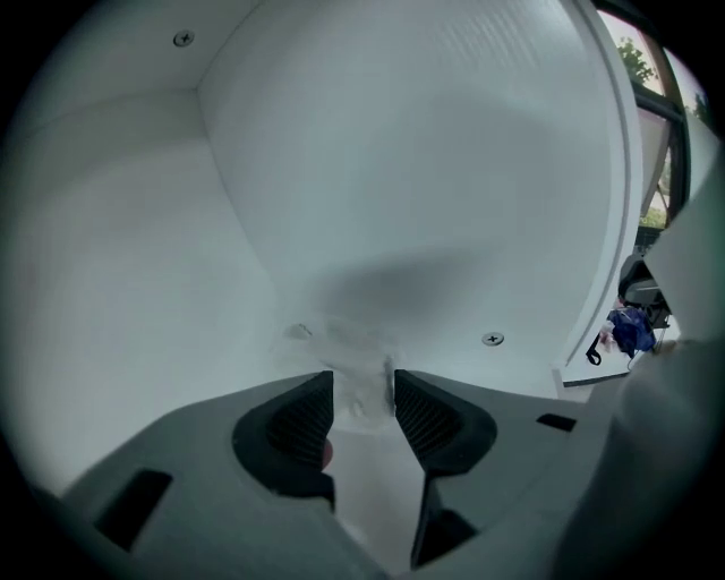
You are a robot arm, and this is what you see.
In this image, the depth of the point at x=205, y=252 is roughly 0.12 m.
